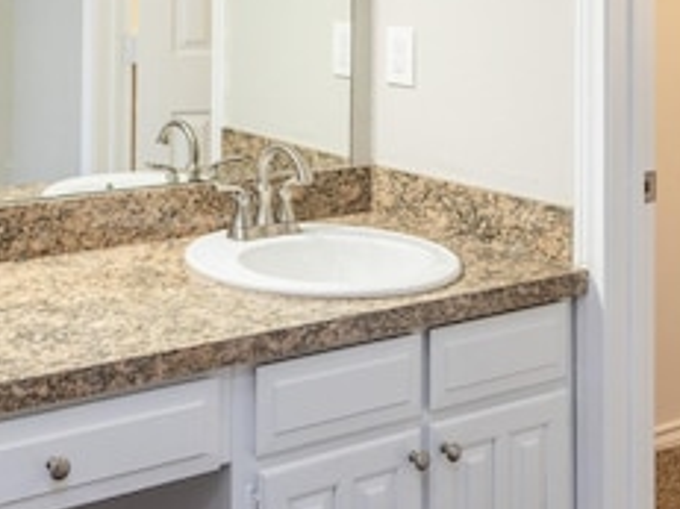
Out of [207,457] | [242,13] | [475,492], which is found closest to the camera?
[207,457]

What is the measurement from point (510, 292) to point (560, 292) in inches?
4.5

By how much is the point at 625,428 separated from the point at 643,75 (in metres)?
0.58

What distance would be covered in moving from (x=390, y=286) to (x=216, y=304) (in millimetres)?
268

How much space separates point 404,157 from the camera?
8.33 feet

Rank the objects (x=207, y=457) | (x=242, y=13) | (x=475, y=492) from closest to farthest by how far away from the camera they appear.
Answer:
(x=207, y=457) < (x=475, y=492) < (x=242, y=13)

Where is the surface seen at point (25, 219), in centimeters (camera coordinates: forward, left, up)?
(218, 53, 6)

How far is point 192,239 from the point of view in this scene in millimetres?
2392

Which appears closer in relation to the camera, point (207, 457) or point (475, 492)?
point (207, 457)

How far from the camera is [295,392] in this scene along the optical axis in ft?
6.10

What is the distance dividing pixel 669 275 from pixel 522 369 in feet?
5.07

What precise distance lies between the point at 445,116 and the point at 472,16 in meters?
0.19

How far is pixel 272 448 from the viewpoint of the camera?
72.7 inches

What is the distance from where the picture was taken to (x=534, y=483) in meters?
2.19

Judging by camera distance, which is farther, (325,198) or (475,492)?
(325,198)

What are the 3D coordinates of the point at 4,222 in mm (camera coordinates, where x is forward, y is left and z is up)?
(2159, 562, 54)

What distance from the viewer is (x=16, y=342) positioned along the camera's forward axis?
170 centimetres

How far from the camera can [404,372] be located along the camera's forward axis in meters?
1.99

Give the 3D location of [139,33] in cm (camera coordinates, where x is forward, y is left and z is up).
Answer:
(236, 36, 40)

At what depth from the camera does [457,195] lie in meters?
2.42

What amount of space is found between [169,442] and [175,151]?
814 mm

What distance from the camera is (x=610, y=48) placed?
2.14m
